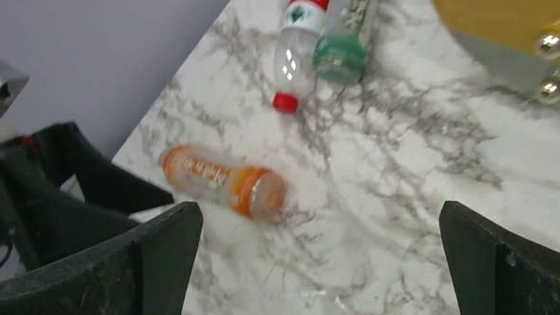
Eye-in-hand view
If a tape measure were stretched from the orange bottle at (x=221, y=181) to the green bottle at (x=354, y=12), which way would it unroll in the image, right or left?
Answer: Right
If the orange bottle at (x=221, y=181) slides right in the image, does the sideways gap between it and the green bottle at (x=354, y=12) get smaller?
Answer: Yes
With y measured upward from the image's bottom edge, is the y of the red-labelled bottle at (x=300, y=31) less than the y of the orange bottle at (x=221, y=181)?
Answer: No
